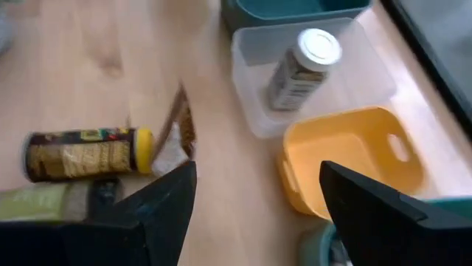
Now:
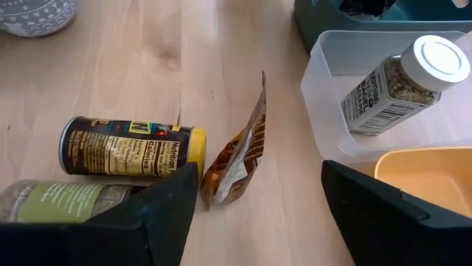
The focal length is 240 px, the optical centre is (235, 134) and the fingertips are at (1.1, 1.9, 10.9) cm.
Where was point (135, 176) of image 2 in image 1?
[94, 175]
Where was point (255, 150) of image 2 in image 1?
[188, 137]
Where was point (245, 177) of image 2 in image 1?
[186, 159]
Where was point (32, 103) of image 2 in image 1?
out of view
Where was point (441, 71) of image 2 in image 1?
[319, 57]
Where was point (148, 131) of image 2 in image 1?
[99, 137]
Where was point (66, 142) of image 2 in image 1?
[27, 156]
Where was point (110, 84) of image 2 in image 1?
[59, 98]
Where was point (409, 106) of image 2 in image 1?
[308, 84]
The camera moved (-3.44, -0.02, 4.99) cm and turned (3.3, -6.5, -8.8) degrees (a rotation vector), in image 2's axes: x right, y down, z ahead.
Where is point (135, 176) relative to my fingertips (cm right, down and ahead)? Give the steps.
Same point in image 1: (94, 175)
Lens distortion: small
Without the rotation = (94, 175) rotated by (-3.3, 6.5, 8.8) degrees = (122, 167)
Shift in x = 122 − 135 = -13 px
Pixels from centre = 122 − 235 = -113 px
Depth = (focal length × move right − pixels from centre × move ahead) / shift = (240 × (-3.44) − (-113) × 4.99) / (-13) = (-825.6 − (-563.87)) / (-13) = -261.73 / (-13) = 20.1 cm
Right of the camera = (x − centre x) × depth / focal length = (135 − 235) × 20.1 / 240 = -8.4 cm
Down from the camera = (y − centre y) × depth / focal length = (176 − 134) × 20.1 / 240 = 3.5 cm
Offset = (right, down, depth) − fingertips = (-8.4, 3.5, 20.1) − (1.1, 1.9, 10.9) = (-9.5, 1.6, 9.2) cm
Between the fingers? no
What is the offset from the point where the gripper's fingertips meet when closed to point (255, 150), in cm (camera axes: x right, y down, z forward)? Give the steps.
Same point in image 1: (188, 137)
Lens distortion: small
Without the rotation = (188, 137) rotated by (-3.3, 6.5, 8.8) degrees = (215, 146)
Shift in x = 215 − 255 = -40 px
Pixels from centre = 215 − 235 = -20 px
Depth = (focal length × move right − pixels from centre × move ahead) / shift = (240 × (-3.44) − (-20) × 4.99) / (-40) = (-825.6 − (-99.8)) / (-40) = -725.8 / (-40) = 18.1 cm
Right of the camera = (x − centre x) × depth / focal length = (255 − 235) × 18.1 / 240 = 1.5 cm
Down from the camera = (y − centre y) × depth / focal length = (150 − 134) × 18.1 / 240 = 1.2 cm
Offset = (right, down, depth) − fingertips = (1.5, 1.2, 18.1) − (1.1, 1.9, 10.9) = (0.4, -0.7, 7.2) cm
Between the fingers? no
